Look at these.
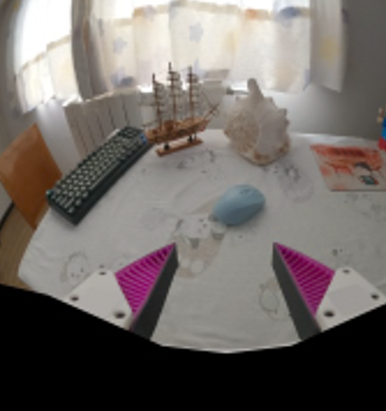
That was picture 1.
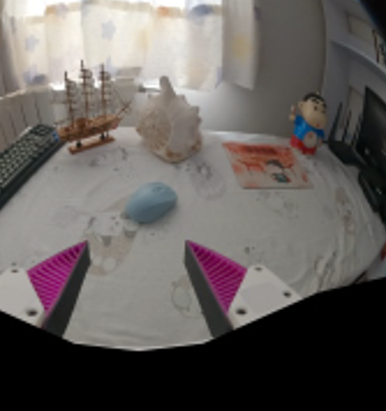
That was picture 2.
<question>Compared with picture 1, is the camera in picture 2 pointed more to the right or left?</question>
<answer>Right</answer>
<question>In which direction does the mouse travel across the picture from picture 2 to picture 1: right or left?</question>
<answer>Right</answer>
